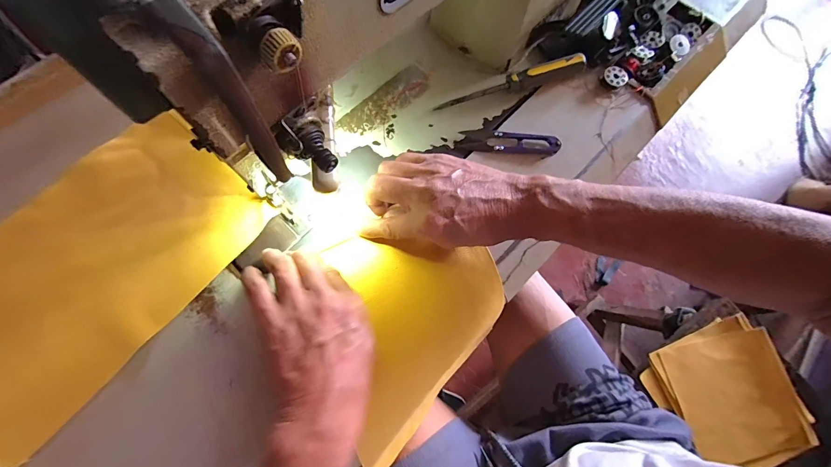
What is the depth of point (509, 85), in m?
0.371
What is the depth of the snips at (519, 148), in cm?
36.9
